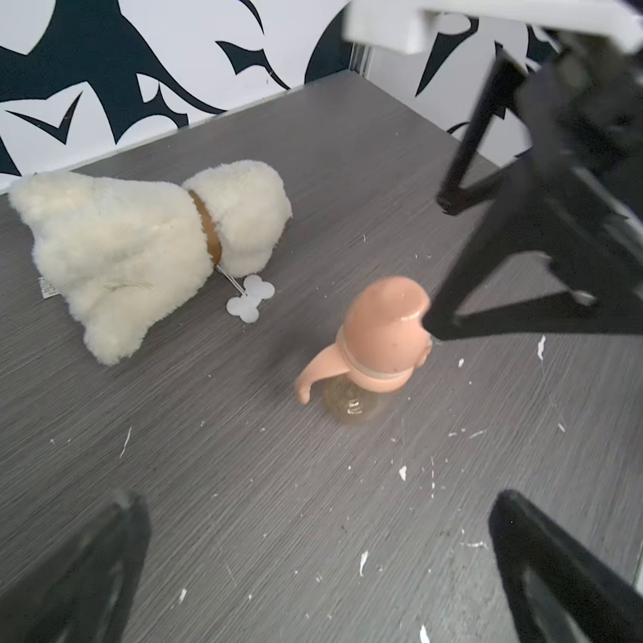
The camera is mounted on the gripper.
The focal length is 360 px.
Am I, at my fingertips, closer than 500 mm to the amber bottle? Answer: yes
Figure out whether the cream plush dog lies left or right of the hand. Answer: left
Determine the axial distance between the fingertips and the cream plush dog. Answer: ~223 mm
